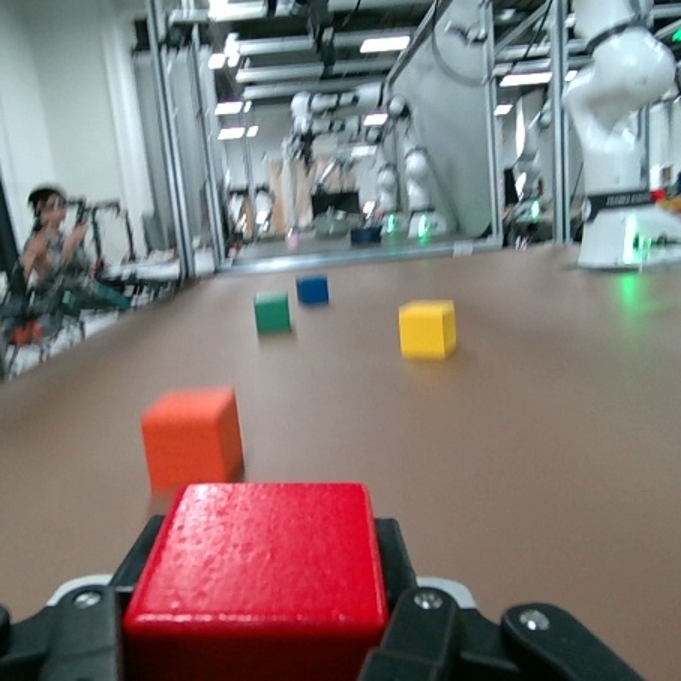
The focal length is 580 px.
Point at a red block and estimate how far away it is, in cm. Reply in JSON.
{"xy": [263, 587], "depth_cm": 11.1}
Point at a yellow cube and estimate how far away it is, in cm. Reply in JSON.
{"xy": [429, 335], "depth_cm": 62.2}
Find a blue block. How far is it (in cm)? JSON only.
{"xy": [312, 287], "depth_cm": 108.8}
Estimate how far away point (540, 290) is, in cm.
98.3
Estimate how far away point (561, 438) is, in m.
0.38
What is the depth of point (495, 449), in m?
0.37
